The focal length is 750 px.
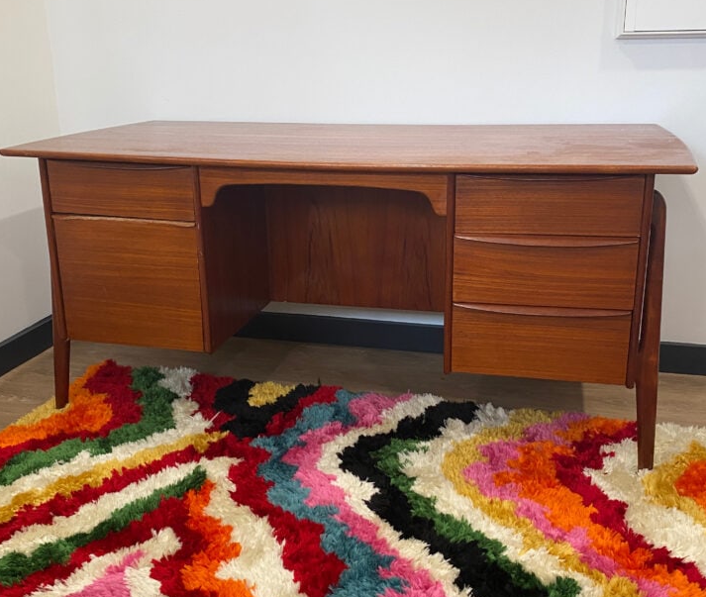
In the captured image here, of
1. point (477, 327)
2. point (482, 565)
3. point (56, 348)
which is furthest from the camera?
point (56, 348)

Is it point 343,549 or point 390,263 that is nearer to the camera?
point 343,549

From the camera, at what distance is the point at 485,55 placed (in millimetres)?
1965

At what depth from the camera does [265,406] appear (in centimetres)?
190

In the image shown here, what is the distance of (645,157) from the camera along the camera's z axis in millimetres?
1430

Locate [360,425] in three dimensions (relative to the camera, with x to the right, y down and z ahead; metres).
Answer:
(0.02, 0.31, 1.80)

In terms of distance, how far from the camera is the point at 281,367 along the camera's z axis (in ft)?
7.15

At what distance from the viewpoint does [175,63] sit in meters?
2.17

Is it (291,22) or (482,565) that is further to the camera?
(291,22)

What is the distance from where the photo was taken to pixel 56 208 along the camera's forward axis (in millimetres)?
1746

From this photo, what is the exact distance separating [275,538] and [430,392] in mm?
740

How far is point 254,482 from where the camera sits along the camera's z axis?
157 centimetres

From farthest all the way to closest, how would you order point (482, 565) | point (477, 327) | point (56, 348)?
1. point (56, 348)
2. point (477, 327)
3. point (482, 565)

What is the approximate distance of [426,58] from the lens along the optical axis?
6.57 feet

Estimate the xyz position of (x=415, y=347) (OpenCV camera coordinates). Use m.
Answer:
(0.19, 0.15, 2.28)

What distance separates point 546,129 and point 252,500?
1.14 m

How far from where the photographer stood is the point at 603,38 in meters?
1.89

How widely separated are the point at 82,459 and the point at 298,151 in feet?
2.73

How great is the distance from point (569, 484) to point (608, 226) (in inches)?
21.0

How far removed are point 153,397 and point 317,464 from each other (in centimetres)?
56

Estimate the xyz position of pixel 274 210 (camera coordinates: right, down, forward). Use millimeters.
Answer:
(-221, -249, 2117)

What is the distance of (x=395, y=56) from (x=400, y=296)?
0.65 m

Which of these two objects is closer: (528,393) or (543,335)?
(543,335)
